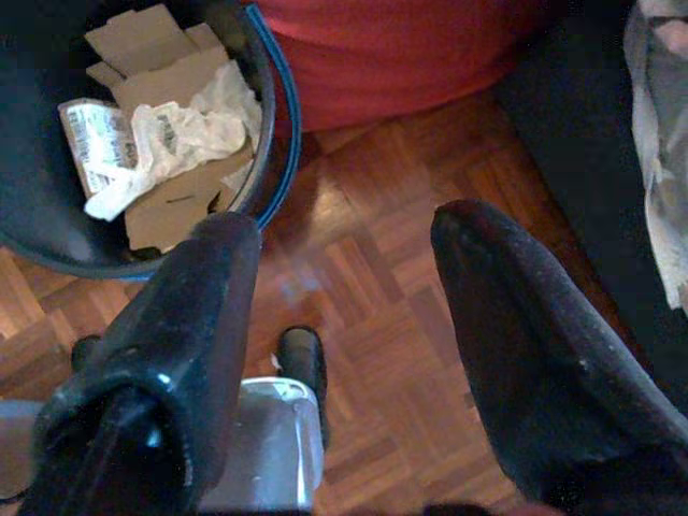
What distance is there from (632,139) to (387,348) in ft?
1.304

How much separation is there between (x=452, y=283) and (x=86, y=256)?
44.9 centimetres

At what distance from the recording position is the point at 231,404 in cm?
7.2

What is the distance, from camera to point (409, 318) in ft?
2.083

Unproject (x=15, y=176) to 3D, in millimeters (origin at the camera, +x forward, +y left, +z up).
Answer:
(435, 332, 77)

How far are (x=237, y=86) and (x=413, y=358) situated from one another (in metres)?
0.433

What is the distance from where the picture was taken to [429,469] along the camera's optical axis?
0.637 m

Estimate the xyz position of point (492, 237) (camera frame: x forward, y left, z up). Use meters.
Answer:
(0.074, -0.025, 0.003)

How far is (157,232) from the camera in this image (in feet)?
1.527

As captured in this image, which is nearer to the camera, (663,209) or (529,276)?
(529,276)

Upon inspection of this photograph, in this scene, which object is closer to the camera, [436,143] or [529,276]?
[529,276]

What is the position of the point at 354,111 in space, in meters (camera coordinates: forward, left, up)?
(0.570, -0.013, 0.187)

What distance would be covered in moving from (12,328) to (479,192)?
733 millimetres

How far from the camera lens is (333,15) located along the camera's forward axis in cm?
37.7

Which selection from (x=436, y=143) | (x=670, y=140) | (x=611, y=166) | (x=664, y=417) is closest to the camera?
(x=664, y=417)

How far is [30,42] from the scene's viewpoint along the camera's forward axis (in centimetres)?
42.6

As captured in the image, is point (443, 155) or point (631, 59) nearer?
point (631, 59)

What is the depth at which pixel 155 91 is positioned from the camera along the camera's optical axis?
0.504m

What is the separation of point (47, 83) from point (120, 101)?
0.240 feet

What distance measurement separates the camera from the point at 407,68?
1.623 ft

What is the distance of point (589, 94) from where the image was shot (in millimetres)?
435

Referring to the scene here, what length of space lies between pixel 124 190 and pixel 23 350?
0.366 m

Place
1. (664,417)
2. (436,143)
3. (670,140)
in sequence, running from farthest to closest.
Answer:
(436,143) → (670,140) → (664,417)
